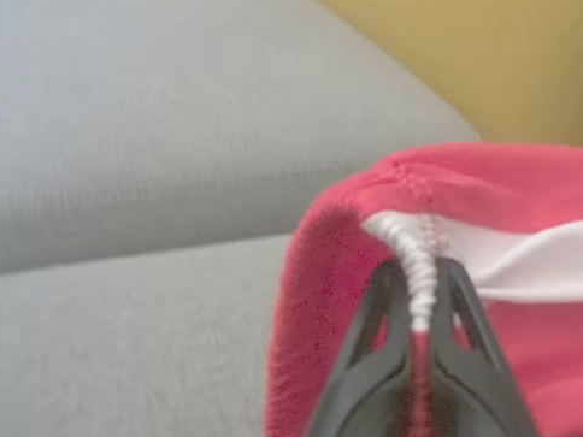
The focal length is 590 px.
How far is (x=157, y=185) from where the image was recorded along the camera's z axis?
55.5cm

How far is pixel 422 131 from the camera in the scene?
2.147 feet

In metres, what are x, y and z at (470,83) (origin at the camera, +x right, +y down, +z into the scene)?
(0.241, -0.185, 0.772)

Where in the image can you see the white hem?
(417, 277)

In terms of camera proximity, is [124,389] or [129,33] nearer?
[124,389]

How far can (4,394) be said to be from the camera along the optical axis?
0.981 feet

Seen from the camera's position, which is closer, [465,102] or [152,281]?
[152,281]

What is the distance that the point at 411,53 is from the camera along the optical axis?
0.910 metres

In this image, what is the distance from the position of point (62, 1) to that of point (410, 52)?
1.662ft

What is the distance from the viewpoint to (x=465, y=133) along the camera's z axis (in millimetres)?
683

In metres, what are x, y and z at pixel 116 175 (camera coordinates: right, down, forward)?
(-0.148, -0.038, 0.552)

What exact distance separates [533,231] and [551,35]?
23.11 inches

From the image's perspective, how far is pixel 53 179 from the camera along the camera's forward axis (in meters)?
0.542

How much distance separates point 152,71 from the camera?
2.252ft

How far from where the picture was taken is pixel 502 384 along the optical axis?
73mm

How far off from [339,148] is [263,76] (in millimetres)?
146

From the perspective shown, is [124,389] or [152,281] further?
[152,281]

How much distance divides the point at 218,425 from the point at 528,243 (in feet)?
0.645
